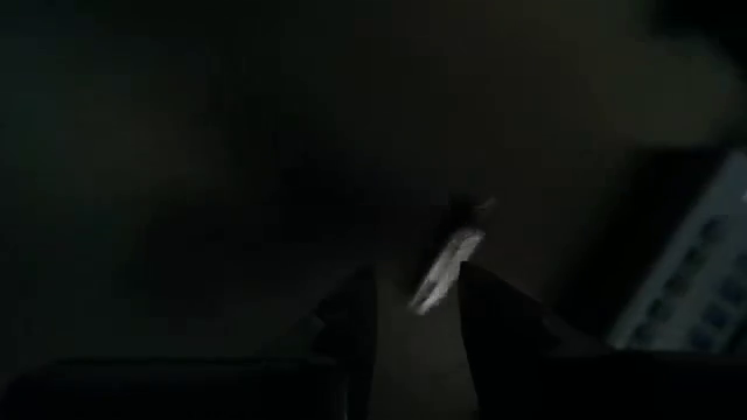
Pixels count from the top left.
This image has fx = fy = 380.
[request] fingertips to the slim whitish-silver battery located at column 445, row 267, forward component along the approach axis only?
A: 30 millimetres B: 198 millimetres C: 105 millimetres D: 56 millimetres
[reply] A
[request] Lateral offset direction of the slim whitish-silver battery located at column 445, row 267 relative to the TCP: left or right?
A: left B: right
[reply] B
